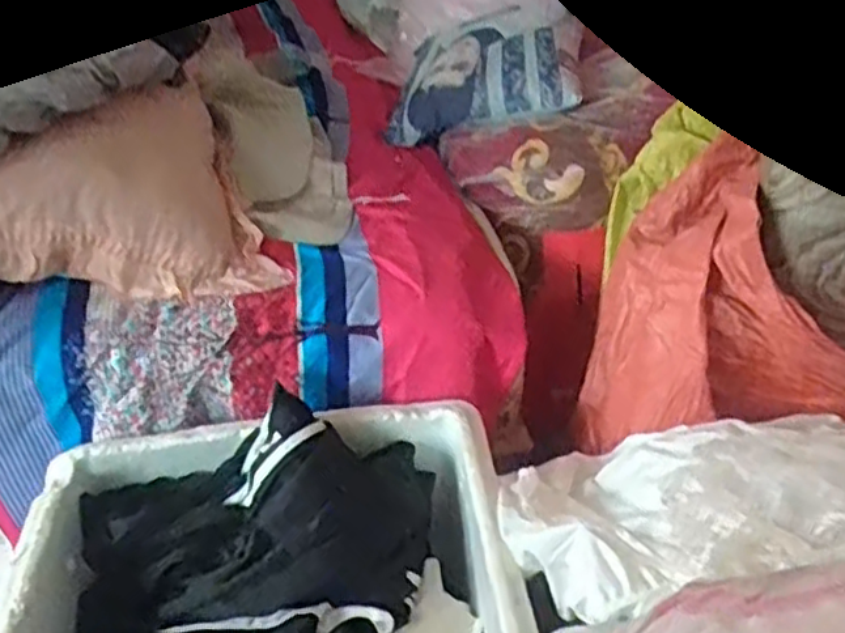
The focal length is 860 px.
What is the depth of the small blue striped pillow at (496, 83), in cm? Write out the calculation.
Opposite edges: (394, 105), (576, 62)
Physical size ≈ 26.1 cm
Size in pixels = √((576 − 394)² + (105 − 62)²) = 187 px
Distance from the camera = focal length × physical size ÷ size in pixels = 860 × 26.1 ÷ 187 = 120.0 cm
